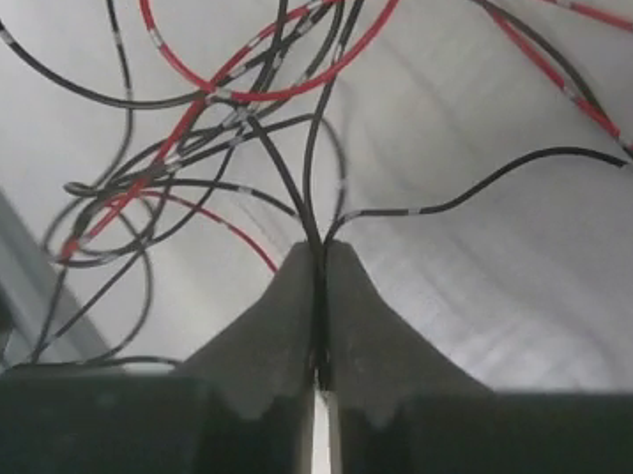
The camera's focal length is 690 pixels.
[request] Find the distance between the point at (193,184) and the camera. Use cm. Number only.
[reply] 20.9
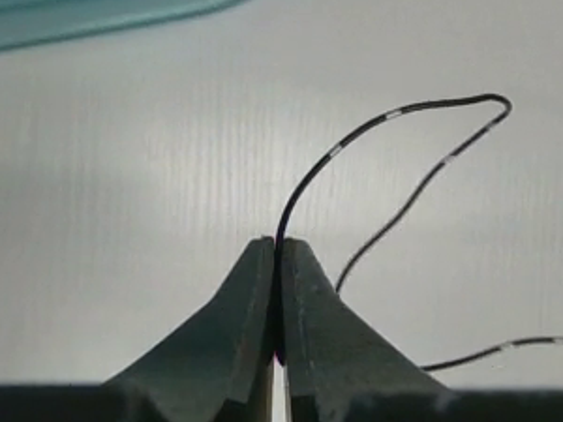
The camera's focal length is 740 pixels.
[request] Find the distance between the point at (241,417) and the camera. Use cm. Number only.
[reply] 6.4
